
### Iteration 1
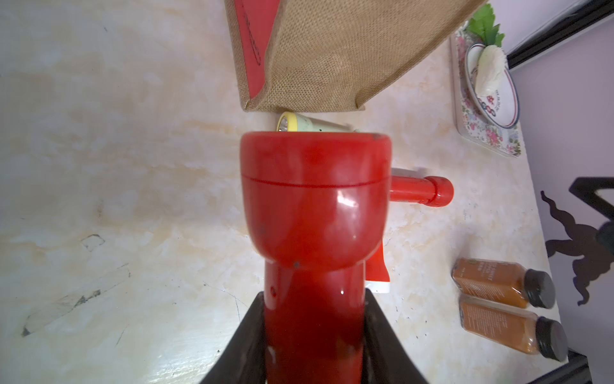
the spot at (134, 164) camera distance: 20.4 cm.

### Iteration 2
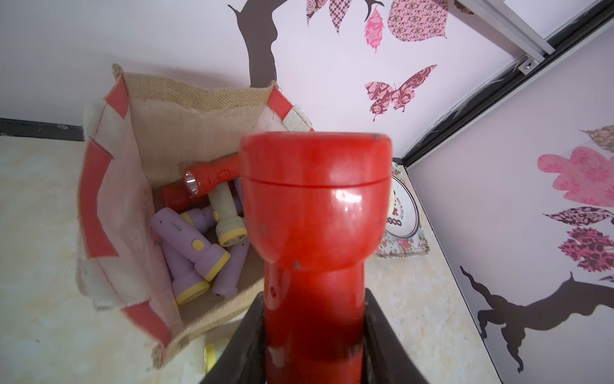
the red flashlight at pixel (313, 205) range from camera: 5.9 cm.
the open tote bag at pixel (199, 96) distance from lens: 24.5 cm.
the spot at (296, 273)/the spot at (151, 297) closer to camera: The spot at (296, 273).
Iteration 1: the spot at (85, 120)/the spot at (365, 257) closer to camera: The spot at (365, 257).
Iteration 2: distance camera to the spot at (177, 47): 33.9 cm.

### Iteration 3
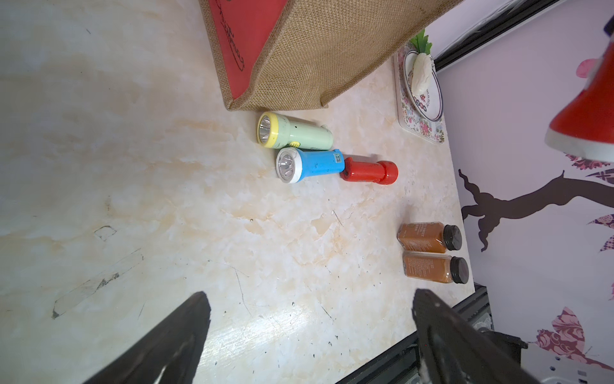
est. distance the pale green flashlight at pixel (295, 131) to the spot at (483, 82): 75.8 cm.
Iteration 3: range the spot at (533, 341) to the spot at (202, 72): 99.4 cm.
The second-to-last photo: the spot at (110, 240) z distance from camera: 16.6 cm.
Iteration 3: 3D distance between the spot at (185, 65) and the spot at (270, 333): 33.8 cm.
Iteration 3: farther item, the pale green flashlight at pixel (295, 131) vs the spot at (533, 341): The spot at (533, 341).
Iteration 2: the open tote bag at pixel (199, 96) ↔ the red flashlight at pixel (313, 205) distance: 24.6 cm.
